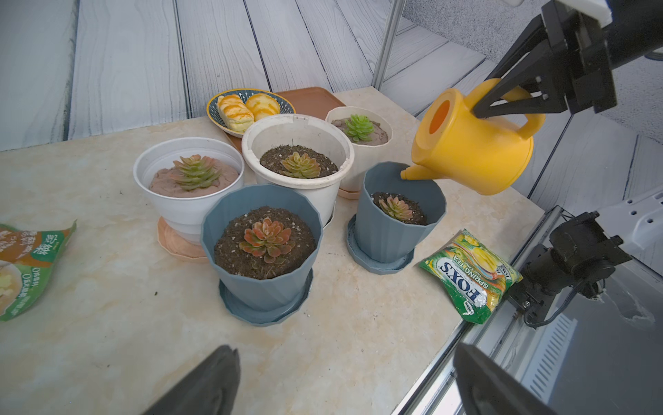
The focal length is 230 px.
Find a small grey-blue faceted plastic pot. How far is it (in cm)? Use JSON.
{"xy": [394, 229], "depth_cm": 32.5}
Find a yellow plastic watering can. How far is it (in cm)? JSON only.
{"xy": [470, 144], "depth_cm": 27.5}
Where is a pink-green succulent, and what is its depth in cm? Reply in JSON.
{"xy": [395, 207], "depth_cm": 38.0}
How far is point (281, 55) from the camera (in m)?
0.64
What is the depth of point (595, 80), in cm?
18.8
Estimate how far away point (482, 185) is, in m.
0.30
